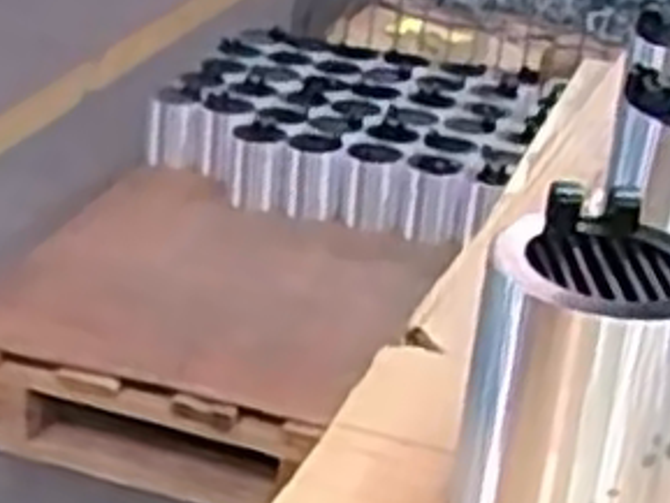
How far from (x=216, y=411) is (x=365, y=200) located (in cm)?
67.5

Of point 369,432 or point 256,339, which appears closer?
point 369,432

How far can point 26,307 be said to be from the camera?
1956 mm

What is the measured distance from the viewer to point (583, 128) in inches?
39.85

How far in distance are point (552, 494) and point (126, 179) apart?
1979mm

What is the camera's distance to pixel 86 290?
199.7cm

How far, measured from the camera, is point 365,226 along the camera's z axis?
2.407 metres

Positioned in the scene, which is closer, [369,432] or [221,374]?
[369,432]

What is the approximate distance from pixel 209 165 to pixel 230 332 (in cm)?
55.8

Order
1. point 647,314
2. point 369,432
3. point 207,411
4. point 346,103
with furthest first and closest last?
point 346,103 > point 207,411 > point 369,432 > point 647,314

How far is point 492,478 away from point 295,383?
1.273 m

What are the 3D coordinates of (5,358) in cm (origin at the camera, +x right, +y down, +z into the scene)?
(-42.4, 13.7, 190.7)

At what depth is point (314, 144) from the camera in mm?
2366

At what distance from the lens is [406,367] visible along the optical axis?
26.88 inches

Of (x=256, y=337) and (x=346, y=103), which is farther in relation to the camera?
(x=346, y=103)

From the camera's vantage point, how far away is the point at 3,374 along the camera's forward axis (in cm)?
191.0

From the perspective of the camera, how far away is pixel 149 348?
1908mm

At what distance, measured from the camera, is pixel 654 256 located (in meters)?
0.556

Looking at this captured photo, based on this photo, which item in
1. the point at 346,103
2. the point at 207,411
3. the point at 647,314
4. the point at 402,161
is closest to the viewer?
the point at 647,314

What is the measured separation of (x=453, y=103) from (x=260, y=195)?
0.409m

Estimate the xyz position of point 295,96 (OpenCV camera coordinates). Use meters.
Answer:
(-0.070, -0.274, 2.592)

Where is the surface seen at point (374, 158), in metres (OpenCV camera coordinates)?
(0.063, -0.148, 2.340)

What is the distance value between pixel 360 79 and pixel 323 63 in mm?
82
